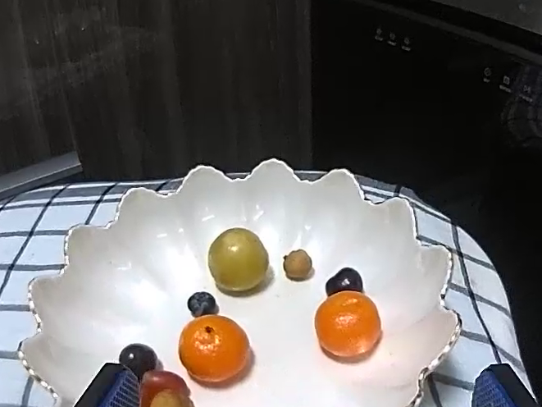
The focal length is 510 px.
After trading the spots of the blueberry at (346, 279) and the yellow-green round fruit at (237, 257), which way would the blueberry have moved in the picture, left or right?
[1] left [2] right
=> [1]
Shifting the yellow-green round fruit at (237, 257) which way, right or left in the camera view, would widen the horizontal gap between it and the blueberry?
[1] left [2] right
=> [1]
